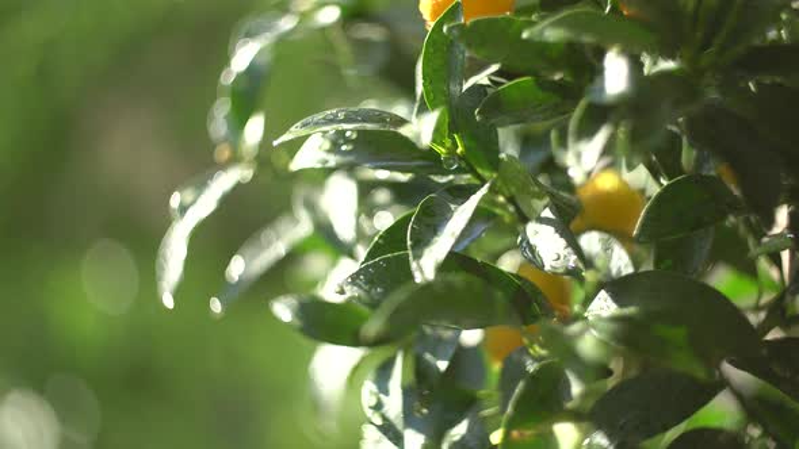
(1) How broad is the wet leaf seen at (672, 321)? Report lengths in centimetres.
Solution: 2.4 cm
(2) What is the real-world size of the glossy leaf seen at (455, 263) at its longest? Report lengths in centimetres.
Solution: 5.7 cm
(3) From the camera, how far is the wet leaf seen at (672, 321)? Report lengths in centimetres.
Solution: 44.2 cm
